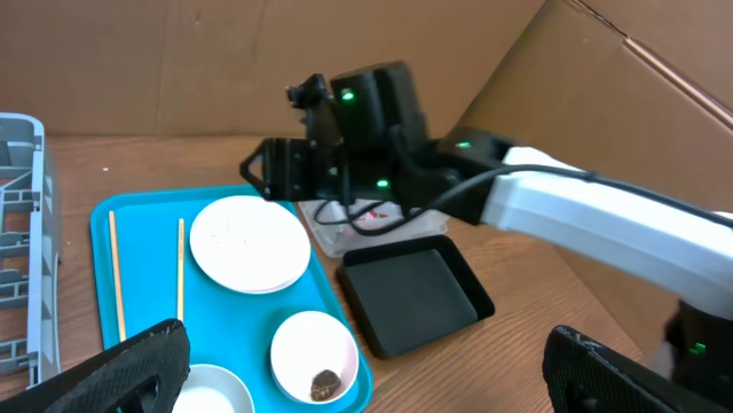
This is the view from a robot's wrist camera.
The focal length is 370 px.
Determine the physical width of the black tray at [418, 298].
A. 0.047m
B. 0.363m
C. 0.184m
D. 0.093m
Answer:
C.
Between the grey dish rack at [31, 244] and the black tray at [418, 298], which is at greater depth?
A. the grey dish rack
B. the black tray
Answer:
B.
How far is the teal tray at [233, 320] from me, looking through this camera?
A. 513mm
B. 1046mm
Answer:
A.
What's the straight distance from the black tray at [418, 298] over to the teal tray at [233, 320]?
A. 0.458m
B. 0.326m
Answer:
B.
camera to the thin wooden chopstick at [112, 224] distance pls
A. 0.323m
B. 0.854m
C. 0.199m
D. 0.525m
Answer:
D.
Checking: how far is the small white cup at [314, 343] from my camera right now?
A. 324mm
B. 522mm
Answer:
B.
